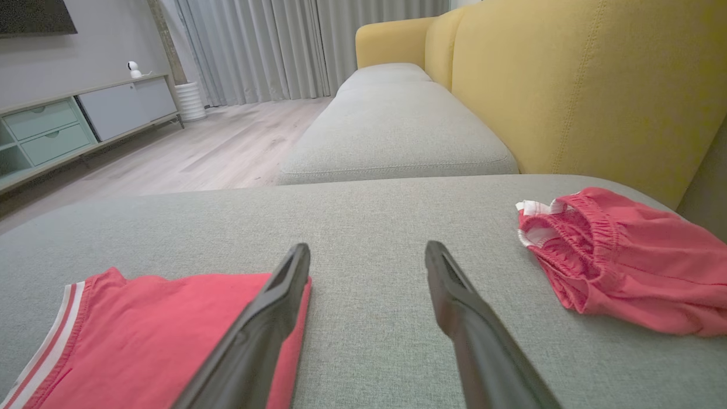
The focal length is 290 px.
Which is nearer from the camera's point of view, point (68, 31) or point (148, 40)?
point (68, 31)

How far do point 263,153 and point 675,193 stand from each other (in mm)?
1879

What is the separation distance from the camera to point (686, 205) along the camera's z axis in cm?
54.9

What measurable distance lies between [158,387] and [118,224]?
340 millimetres

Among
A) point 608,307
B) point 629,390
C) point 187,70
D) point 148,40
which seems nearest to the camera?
point 629,390

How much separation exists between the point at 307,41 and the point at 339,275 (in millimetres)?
3701

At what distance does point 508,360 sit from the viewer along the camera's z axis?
0.062 meters

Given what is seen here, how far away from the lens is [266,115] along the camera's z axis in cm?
295.9

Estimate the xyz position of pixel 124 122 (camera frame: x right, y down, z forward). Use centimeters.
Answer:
(-180.7, -62.3, 218.0)

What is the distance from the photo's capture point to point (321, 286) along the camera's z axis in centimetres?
25.3

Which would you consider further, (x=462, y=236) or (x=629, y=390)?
(x=462, y=236)

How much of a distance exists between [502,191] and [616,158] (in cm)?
31.0

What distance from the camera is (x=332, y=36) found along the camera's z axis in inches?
131.54

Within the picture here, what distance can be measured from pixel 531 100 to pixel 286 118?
2472 mm

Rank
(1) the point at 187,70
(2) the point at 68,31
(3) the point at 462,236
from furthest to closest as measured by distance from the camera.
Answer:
(1) the point at 187,70 > (2) the point at 68,31 > (3) the point at 462,236

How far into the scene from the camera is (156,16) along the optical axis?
283.5cm

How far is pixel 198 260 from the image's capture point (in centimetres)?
30.3

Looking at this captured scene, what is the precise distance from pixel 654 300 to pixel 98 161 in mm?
2992

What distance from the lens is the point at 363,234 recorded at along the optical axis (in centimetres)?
31.7

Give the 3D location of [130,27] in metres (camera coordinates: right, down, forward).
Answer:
(-2.139, -1.630, 2.662)

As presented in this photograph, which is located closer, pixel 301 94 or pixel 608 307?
pixel 608 307

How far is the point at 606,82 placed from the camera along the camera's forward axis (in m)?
0.475

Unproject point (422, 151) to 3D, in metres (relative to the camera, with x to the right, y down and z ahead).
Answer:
(0.127, -0.113, 0.633)
